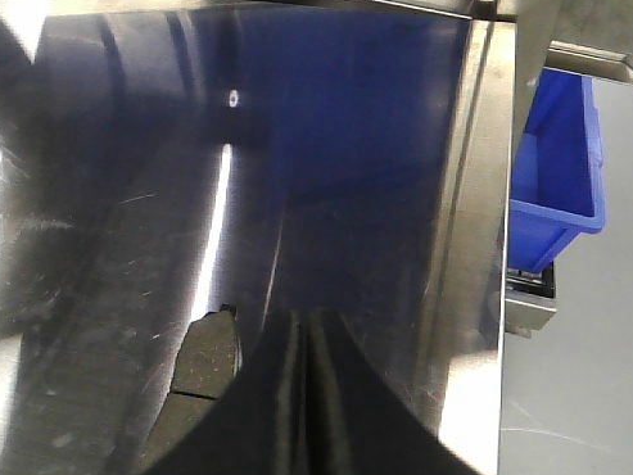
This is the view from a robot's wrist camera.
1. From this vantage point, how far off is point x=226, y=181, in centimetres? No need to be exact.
42
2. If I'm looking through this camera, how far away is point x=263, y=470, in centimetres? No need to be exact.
7
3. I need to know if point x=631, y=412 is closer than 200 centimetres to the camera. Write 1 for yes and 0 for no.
1
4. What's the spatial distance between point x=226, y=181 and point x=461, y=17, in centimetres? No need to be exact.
25
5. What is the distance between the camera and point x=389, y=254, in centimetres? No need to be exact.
38
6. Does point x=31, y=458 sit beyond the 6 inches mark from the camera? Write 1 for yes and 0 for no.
1
